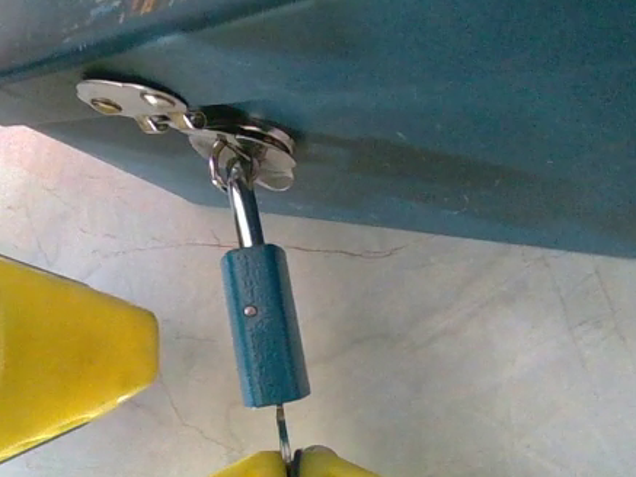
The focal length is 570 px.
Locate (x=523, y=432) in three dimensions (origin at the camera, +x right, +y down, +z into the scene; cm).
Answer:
(3.4, 3.2, 9.5)

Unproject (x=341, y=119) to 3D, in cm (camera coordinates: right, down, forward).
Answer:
(0.3, -1.5, 7.5)

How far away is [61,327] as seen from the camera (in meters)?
0.115

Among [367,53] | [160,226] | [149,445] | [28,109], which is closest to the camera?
[367,53]

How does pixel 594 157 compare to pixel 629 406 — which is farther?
pixel 629 406

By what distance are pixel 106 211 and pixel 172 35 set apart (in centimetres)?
17.0

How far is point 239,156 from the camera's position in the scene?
0.090 m

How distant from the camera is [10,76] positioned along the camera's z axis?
9.8 cm

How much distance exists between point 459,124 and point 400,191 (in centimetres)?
3.1

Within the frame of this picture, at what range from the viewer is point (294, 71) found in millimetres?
65

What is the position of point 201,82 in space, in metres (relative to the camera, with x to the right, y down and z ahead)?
(-0.015, -0.020, 0.074)

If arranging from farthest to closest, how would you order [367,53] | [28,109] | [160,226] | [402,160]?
[160,226], [28,109], [402,160], [367,53]

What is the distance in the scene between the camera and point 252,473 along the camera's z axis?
8.0 cm

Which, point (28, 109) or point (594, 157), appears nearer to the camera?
point (594, 157)

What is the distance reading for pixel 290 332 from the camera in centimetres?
8.5

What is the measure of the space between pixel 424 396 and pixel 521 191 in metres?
0.047

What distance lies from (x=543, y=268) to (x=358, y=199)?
3.6 centimetres

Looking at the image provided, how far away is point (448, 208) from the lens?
10.0 cm

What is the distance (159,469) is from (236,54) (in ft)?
0.409

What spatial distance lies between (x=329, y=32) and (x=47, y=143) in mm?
275

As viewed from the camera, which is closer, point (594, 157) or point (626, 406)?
point (594, 157)

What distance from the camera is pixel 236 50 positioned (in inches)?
2.50

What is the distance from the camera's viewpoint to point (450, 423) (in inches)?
4.09
